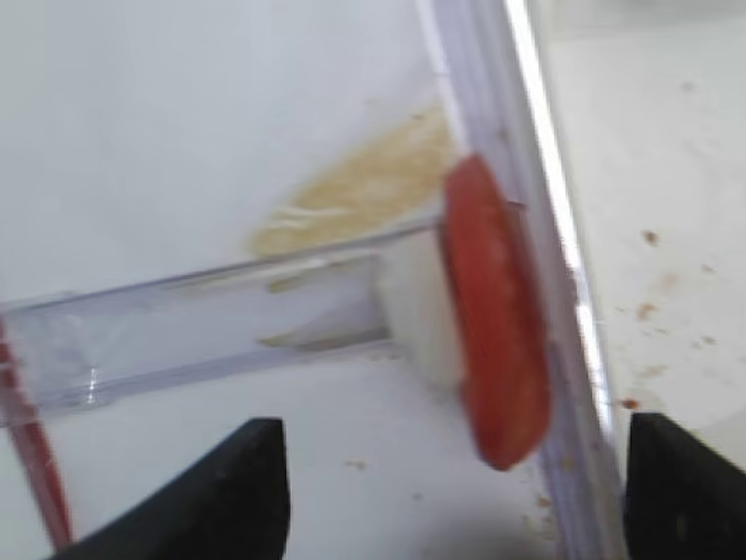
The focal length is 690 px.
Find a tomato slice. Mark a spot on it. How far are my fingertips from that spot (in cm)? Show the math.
Where the fingertips would meet: pixel (458, 465), depth ≈ 12.1 cm
Tomato slice: pixel (505, 384), depth ≈ 17.4 cm
Ahead = object depth − fingertip depth = 17.4 − 12.1 = 5.3 cm
Right of the fingertips ≈ 1.2 cm
Down from the fingertips ≈ -0.8 cm
Straight-line distance = √(ahead² + right² + down²) = √(5.3² + 1.2² + (-0.8)²) = 5.5 cm
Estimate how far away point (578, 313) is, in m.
0.223
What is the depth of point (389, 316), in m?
0.180
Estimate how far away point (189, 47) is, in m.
0.205
